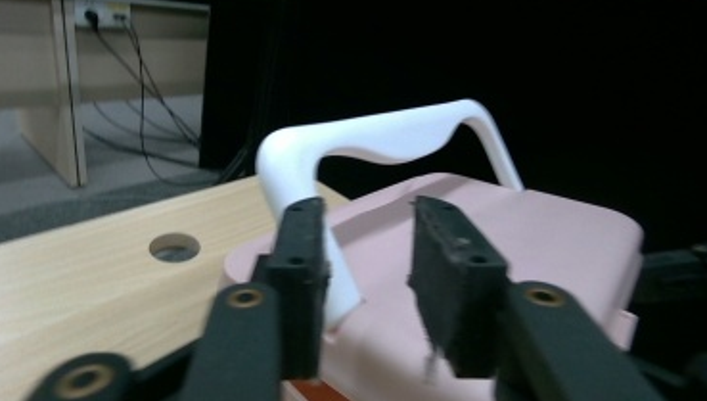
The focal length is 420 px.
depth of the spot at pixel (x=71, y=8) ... 123cm
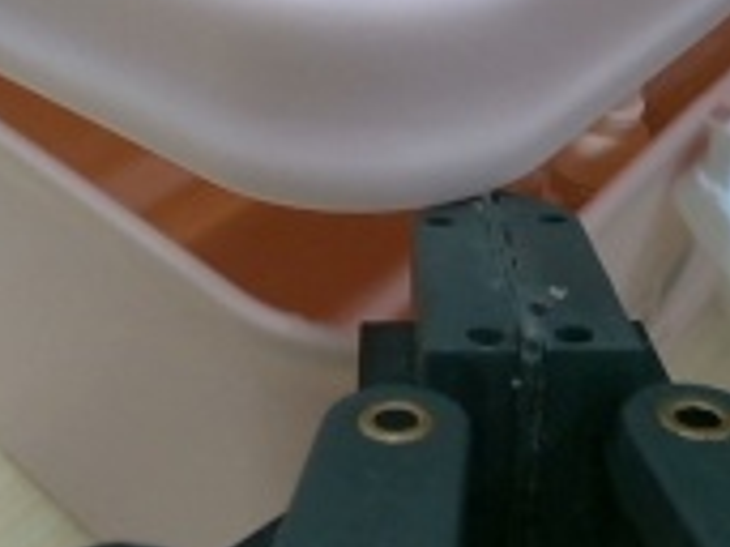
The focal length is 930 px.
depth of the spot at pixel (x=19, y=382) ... 20cm
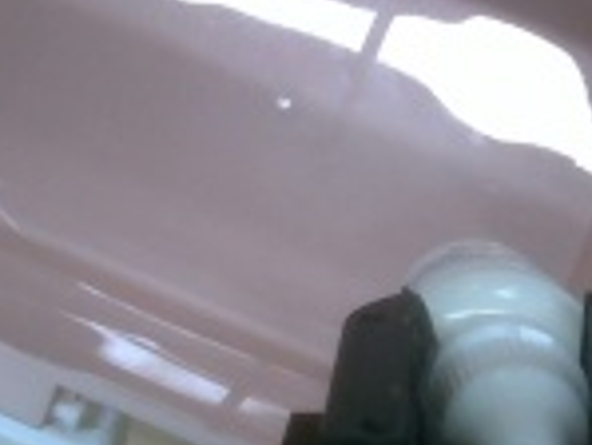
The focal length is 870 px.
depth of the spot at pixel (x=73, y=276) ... 28cm
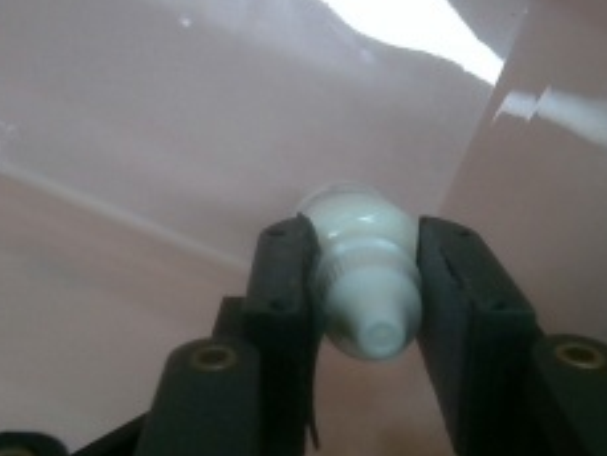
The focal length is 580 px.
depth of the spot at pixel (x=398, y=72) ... 19cm
